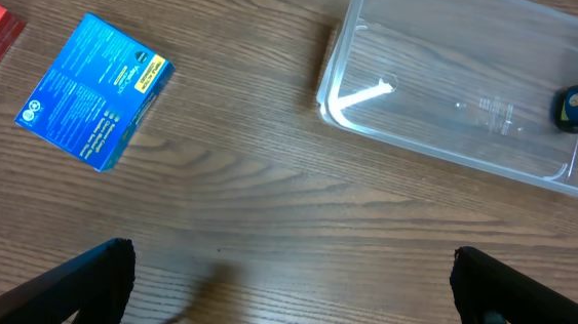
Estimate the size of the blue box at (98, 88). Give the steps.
Real size: about 11.1 cm
Opposite edges: (60, 148), (131, 37)
Size in the image = sqrt((131 - 60)^2 + (148 - 37)^2) = 132 px
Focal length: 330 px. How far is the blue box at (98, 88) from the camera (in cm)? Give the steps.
Distance = focal length * real size / size in the image = 330 * 11.1 / 132 = 27.8 cm
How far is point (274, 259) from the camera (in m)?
0.326
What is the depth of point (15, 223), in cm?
29.7
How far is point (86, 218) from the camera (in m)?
0.305
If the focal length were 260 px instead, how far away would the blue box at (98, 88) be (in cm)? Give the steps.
Distance = focal length * real size / size in the image = 260 * 11.1 / 132 = 21.9 cm
